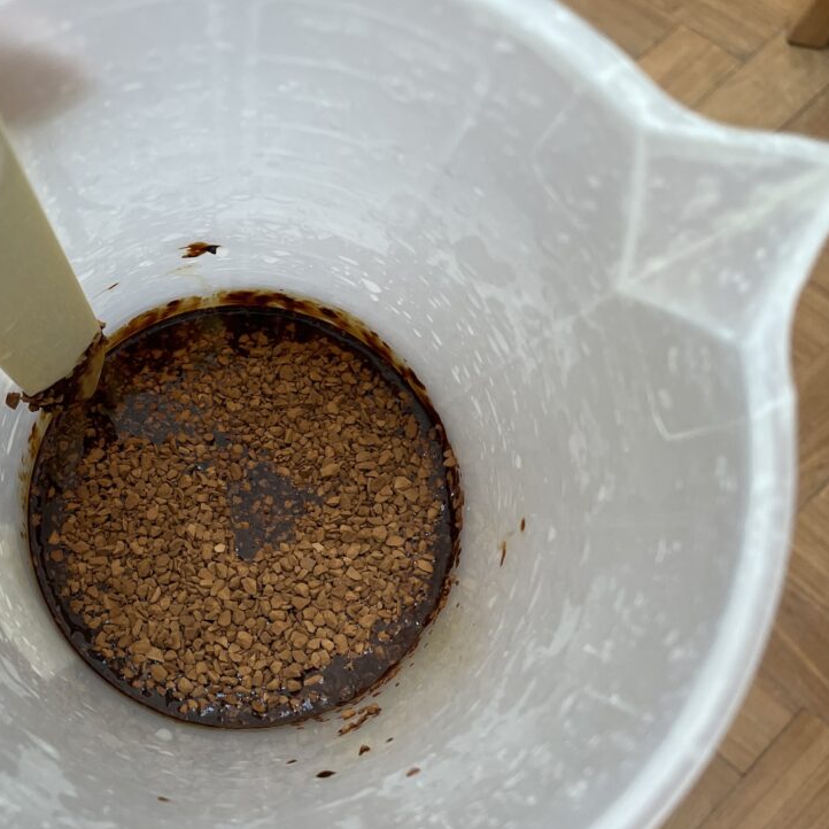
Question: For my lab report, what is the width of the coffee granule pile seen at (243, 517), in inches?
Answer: 3.2 in

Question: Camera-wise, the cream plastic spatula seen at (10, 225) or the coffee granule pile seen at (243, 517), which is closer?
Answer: The cream plastic spatula

